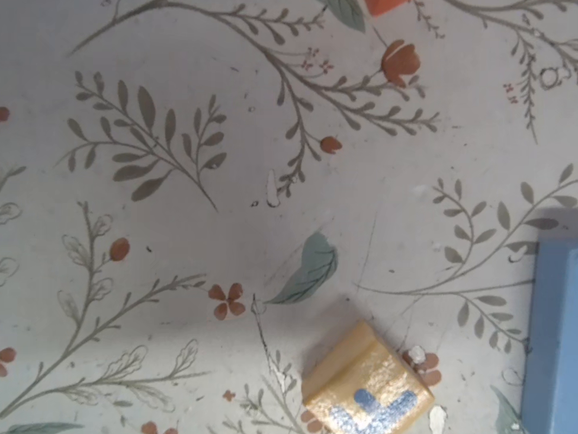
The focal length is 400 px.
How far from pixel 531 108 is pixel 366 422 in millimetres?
104

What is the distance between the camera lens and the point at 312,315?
13.3 cm

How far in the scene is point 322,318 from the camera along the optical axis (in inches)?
5.23

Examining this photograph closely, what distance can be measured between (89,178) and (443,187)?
0.113 m

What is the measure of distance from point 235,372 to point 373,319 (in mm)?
50

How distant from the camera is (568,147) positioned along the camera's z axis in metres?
0.127

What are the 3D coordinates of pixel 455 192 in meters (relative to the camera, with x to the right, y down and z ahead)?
(0.053, -0.007, 0.129)

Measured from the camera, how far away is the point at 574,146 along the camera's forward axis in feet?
0.417

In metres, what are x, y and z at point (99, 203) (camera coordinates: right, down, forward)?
(-0.061, -0.003, 0.131)

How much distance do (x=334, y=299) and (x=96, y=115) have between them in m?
0.093

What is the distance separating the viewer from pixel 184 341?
13.4 cm

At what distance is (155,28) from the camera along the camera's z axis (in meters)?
0.126

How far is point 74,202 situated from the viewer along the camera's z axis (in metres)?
0.131

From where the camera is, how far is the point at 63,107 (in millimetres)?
128

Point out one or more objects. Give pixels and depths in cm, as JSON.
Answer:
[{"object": "letter cube", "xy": [368, 392], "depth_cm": 12.0}, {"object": "worktop", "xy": [60, 146], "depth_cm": 12.9}]
